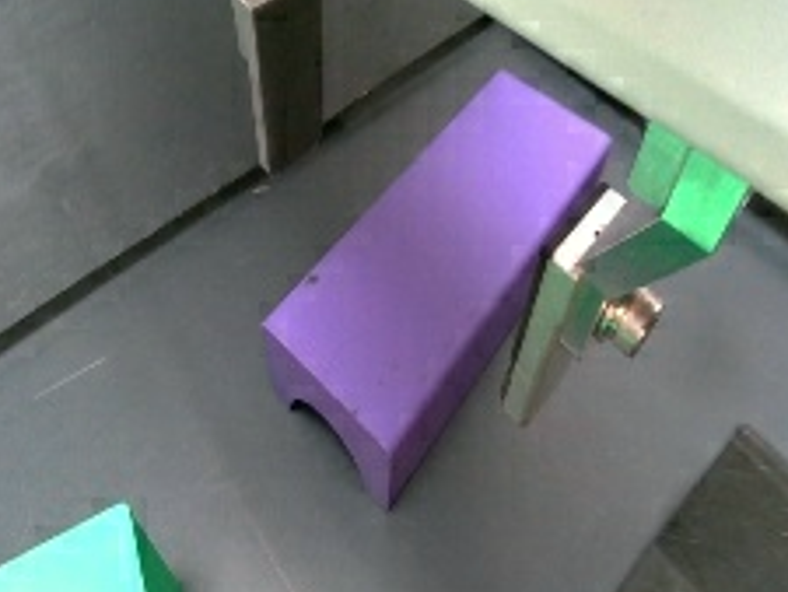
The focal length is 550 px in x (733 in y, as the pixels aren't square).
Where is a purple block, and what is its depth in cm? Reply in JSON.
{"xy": [390, 331], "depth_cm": 18.8}
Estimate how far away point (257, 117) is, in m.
0.163
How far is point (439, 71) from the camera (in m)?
0.310
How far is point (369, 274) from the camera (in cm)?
19.8
